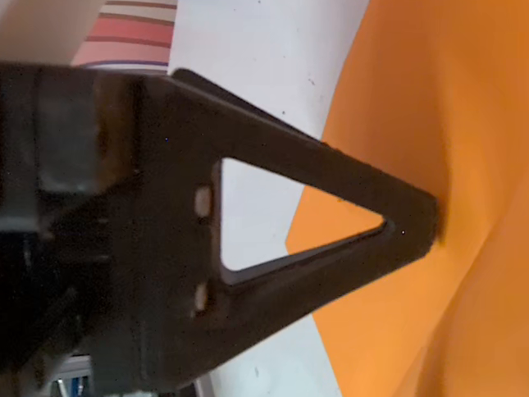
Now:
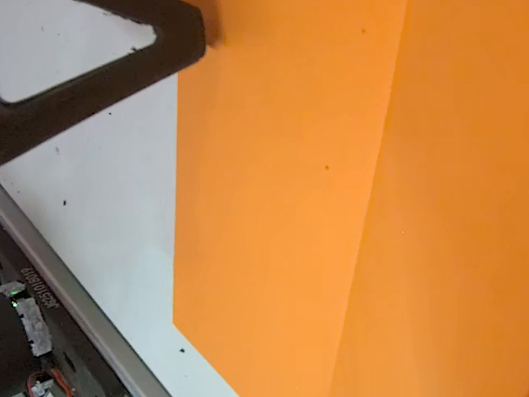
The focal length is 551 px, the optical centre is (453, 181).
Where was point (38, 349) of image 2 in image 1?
out of view
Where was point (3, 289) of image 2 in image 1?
out of view
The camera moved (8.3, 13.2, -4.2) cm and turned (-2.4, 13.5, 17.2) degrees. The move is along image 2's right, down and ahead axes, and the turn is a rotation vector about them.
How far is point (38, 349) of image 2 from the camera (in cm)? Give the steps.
Match in image 1: out of view, so can't triangulate
Estimated depth ~ 34.9 cm
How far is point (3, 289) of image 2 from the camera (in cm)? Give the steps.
Match in image 1: out of view, so can't triangulate
Estimated depth ~ 36.2 cm
